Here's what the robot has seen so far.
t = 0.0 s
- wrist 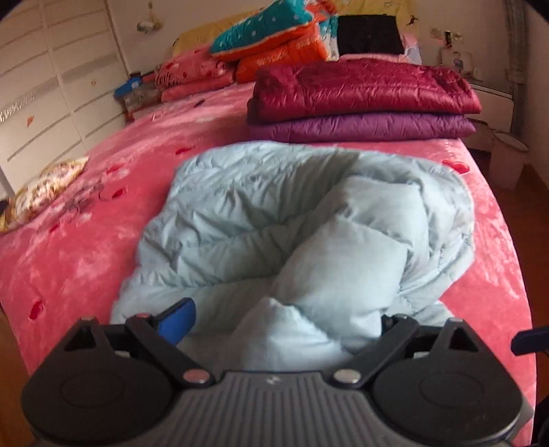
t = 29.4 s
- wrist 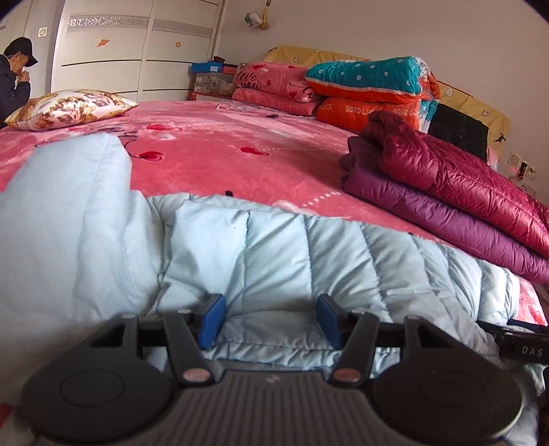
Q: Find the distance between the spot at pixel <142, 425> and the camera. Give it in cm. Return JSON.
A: {"result_cm": 4.0}
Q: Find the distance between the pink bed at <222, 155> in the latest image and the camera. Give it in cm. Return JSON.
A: {"result_cm": 39.6}
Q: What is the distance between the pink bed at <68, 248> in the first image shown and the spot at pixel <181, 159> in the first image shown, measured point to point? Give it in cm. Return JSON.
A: {"result_cm": 33.4}
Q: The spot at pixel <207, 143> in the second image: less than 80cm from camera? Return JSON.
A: {"result": true}
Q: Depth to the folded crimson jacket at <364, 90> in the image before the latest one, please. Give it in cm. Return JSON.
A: {"result_cm": 39.9}
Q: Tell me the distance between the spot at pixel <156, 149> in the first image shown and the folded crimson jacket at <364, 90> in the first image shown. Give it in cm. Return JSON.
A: {"result_cm": 59.4}
